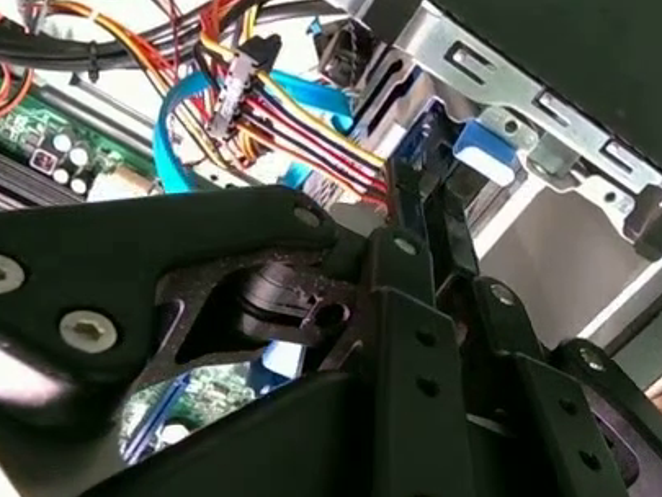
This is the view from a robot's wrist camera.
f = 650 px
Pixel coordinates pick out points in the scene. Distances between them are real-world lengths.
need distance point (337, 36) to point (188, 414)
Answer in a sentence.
The direct distance between point (337, 36) and point (188, 414) works out to 10.1in.
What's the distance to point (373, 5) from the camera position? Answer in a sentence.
From the lens, point (373, 5) is about 5.5in away.
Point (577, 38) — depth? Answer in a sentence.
Measured from the camera, point (577, 38) is 5.4in away.
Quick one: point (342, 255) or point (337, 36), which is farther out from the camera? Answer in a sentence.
From the camera's viewpoint, the farther of point (337, 36) and point (342, 255) is point (337, 36).
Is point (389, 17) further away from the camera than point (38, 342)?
yep
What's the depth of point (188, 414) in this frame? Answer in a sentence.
The distance between the lens and point (188, 414) is 16.2in.
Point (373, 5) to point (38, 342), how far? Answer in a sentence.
Measured point to point, point (373, 5) and point (38, 342) are 4.1in apart.
